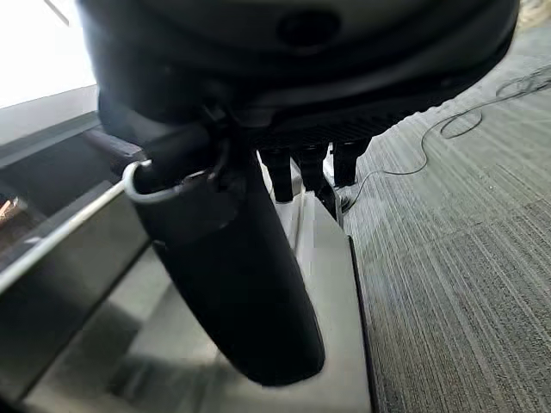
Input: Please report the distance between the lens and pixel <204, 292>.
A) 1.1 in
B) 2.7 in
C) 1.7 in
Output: B)
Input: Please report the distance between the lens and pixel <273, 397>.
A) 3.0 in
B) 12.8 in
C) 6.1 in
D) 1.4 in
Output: C)
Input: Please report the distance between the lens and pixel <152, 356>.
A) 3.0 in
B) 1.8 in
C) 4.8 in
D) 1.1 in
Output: C)
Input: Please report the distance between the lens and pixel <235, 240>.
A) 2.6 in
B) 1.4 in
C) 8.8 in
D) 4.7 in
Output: A)
